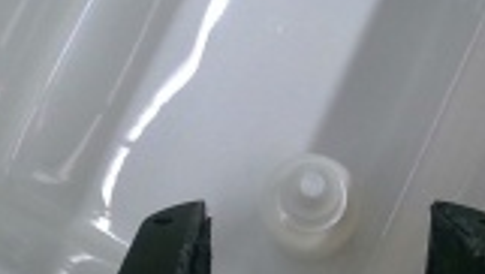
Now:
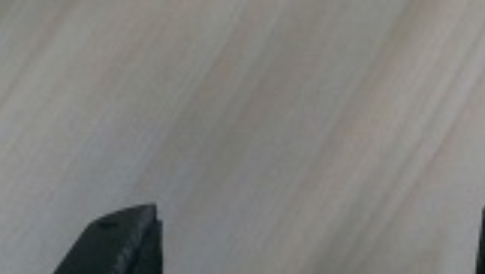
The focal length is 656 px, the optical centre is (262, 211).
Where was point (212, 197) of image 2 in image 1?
out of view
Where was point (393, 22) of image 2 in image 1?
out of view
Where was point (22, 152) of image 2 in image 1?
out of view
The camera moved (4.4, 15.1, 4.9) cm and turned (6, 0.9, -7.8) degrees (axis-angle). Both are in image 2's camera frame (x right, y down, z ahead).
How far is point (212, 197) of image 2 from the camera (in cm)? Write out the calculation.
Match in image 1: out of view, so can't triangulate
Estimated depth ≈ 17.3 cm
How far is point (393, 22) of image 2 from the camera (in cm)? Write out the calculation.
Match in image 1: out of view, so can't triangulate
Estimated depth ≈ 18.4 cm
